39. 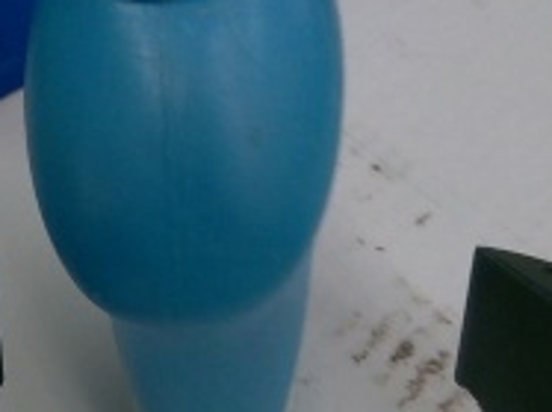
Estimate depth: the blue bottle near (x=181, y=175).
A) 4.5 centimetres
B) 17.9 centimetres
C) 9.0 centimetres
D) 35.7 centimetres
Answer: C
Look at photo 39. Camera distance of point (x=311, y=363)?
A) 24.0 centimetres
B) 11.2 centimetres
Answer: A
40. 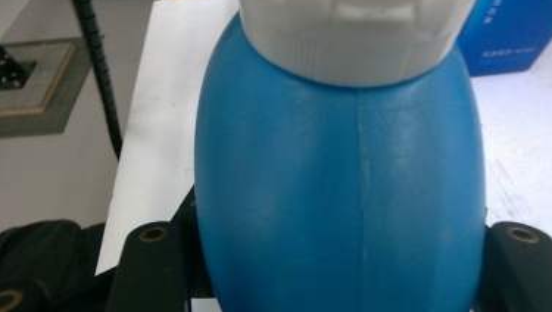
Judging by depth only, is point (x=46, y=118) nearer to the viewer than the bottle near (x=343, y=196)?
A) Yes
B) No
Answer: B
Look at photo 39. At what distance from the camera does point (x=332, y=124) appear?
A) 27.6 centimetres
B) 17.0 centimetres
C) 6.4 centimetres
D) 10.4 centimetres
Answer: D
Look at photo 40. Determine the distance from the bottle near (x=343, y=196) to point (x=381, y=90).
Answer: 2.1 centimetres.
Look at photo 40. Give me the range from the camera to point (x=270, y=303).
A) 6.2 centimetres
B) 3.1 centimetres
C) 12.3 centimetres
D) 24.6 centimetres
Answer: A
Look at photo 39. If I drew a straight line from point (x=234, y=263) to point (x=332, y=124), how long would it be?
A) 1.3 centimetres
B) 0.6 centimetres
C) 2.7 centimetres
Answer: C
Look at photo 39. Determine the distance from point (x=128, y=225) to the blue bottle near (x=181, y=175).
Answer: 1.1 centimetres.
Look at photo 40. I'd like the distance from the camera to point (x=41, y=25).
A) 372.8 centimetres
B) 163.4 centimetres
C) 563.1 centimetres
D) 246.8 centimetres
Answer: B
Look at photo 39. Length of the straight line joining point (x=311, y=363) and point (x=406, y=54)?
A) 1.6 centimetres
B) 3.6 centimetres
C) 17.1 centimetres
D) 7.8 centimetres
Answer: C
